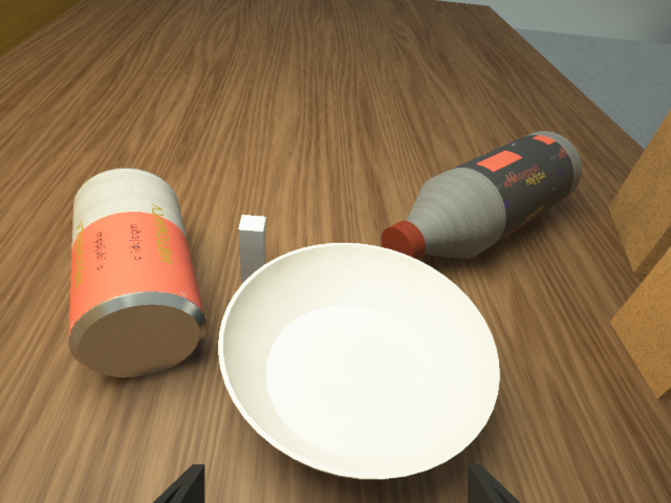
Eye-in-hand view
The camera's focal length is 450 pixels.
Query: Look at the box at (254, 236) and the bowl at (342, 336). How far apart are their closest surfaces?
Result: 1.9cm
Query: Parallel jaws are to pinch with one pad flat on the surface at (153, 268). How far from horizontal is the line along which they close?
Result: 68°
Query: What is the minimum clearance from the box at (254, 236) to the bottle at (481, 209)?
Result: 8.0cm
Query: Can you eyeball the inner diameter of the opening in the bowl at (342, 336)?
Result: 14.3cm
